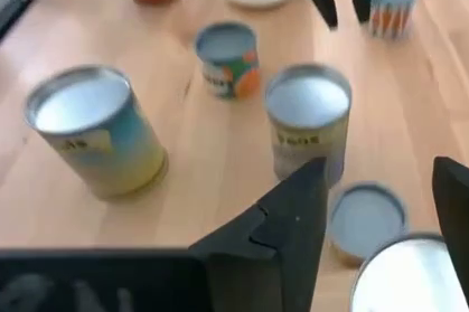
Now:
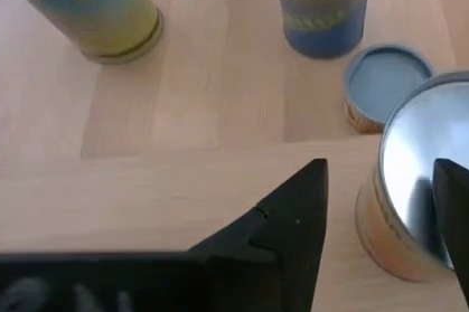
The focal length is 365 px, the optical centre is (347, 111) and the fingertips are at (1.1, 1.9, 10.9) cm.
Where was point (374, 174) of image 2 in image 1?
[348, 309]
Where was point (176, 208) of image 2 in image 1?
out of view
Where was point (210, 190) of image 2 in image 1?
out of view
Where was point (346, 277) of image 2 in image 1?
out of view
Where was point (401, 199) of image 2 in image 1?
out of view
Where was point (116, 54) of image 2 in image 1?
[125, 193]
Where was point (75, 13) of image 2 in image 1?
[97, 165]
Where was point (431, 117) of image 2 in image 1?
[405, 268]
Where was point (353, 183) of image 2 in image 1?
out of view
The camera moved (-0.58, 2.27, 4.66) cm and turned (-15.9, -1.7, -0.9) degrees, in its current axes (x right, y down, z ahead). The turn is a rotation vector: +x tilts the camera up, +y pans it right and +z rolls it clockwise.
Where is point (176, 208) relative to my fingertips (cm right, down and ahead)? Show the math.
In image 1: out of view, so can't triangulate
Depth ~ 19.5 cm
Right of the camera = (x - centre x) * depth / focal length = (176 - 347) * 19.5 / 365 = -9.1 cm
Down from the camera = (y - centre y) * depth / focal length = (208 - 111) * 19.5 / 365 = 5.2 cm
Offset = (right, down, depth) - fingertips = (-9.1, 5.2, 19.5) - (1.1, 1.9, 10.9) = (-10.2, 3.3, 8.6) cm
Would the fingertips close on that exact spot? no
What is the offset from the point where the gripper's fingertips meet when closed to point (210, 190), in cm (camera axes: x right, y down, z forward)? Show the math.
In image 1: out of view, so can't triangulate
Depth ~ 20.0 cm
Right of the camera = (x - centre x) * depth / focal length = (210 - 347) * 20.0 / 365 = -7.5 cm
Down from the camera = (y - centre y) * depth / focal length = (190 - 111) * 20.0 / 365 = 4.3 cm
Offset = (right, down, depth) - fingertips = (-7.5, 4.3, 20.0) - (1.1, 1.9, 10.9) = (-8.6, 2.4, 9.1) cm
Would the fingertips close on that exact spot? no
